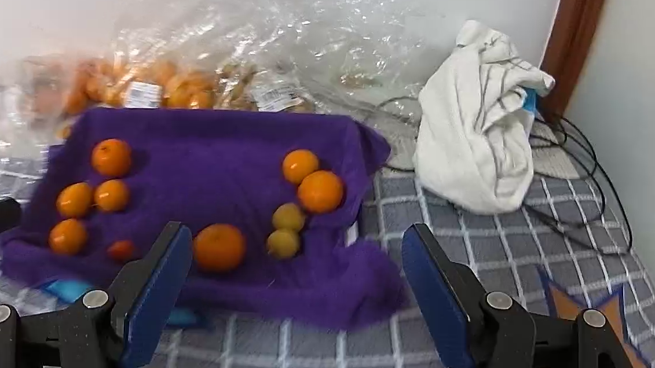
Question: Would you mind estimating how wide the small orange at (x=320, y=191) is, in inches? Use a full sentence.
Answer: The small orange at (x=320, y=191) is roughly 1.7 inches across.

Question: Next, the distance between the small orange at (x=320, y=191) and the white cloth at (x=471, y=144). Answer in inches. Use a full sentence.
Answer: The small orange at (x=320, y=191) and the white cloth at (x=471, y=144) sit about 5.8 inches from each other.

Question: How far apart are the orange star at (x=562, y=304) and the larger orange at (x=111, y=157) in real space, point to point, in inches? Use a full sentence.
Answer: The vector from the orange star at (x=562, y=304) to the larger orange at (x=111, y=157) has a length of 18.6 inches.

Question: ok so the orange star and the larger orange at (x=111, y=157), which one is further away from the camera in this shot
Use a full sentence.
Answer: Out of the orange star and the larger orange at (x=111, y=157), the one further from the camera is the larger orange.

